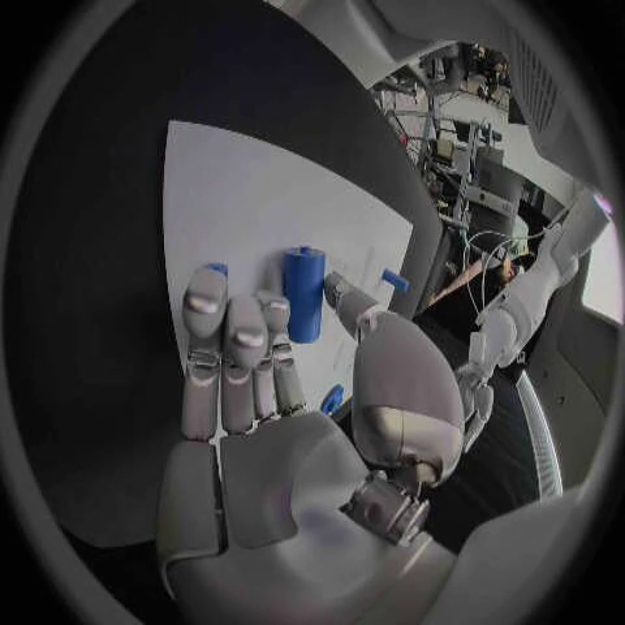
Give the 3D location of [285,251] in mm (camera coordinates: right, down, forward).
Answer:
(-19, -41, 145)

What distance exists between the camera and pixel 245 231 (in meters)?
0.12

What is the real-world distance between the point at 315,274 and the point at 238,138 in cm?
9.9

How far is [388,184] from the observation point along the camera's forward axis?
214 millimetres

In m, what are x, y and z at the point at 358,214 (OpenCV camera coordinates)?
(0.061, -0.094, 0.193)

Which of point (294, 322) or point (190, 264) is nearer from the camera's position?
point (190, 264)

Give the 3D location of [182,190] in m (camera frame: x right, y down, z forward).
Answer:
(-0.076, -0.059, 0.081)

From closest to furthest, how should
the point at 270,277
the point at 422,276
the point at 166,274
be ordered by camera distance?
the point at 166,274 < the point at 270,277 < the point at 422,276

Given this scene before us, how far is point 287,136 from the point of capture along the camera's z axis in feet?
0.36

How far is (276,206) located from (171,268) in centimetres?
8.6

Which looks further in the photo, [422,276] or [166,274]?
[422,276]

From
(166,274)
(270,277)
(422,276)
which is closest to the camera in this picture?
(166,274)

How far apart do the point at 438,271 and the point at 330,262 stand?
5.399 ft

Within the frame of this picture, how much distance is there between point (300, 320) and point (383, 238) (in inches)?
7.40

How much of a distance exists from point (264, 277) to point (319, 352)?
0.13 m

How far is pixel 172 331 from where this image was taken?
11.1 cm

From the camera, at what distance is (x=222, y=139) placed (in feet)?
0.27

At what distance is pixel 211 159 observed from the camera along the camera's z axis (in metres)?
0.08

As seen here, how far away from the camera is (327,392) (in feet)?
1.09

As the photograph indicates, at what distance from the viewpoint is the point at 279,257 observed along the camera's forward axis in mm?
147

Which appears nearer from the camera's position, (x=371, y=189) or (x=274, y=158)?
(x=274, y=158)

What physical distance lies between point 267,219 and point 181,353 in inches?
4.30

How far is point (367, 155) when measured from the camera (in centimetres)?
16.8
